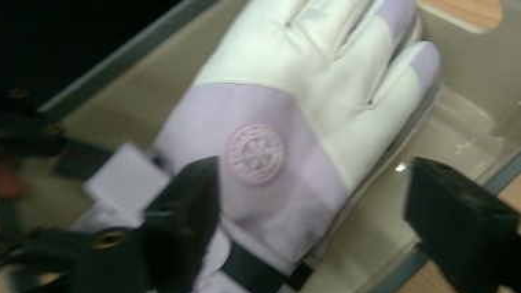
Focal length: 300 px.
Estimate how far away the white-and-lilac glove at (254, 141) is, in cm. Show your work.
Real span ≈ 9.5 cm
Endpoints: (187, 93), (341, 204)
Span in the image = √((341 - 187)² + (204 - 93)²) = 190 px
Depth = focal length × real span / span in the image = 300 × 9.5 / 190 = 15.0 cm
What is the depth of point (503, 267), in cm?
6.8
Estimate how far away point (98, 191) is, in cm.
12.6
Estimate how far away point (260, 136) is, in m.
0.14
